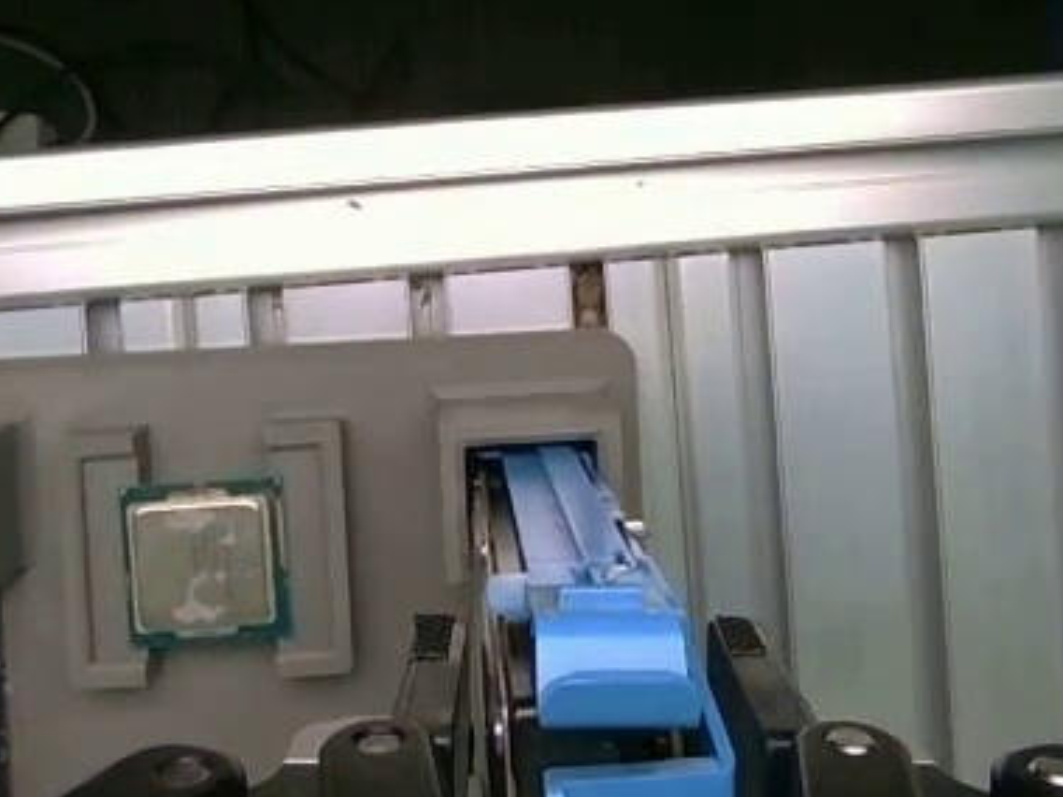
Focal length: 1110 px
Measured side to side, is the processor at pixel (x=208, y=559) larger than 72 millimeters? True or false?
False.
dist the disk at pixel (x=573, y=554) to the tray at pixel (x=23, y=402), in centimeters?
About 16.4 centimeters.
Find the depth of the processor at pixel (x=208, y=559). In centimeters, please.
About 25.1 centimeters.
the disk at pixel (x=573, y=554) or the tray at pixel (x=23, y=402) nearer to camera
The disk.
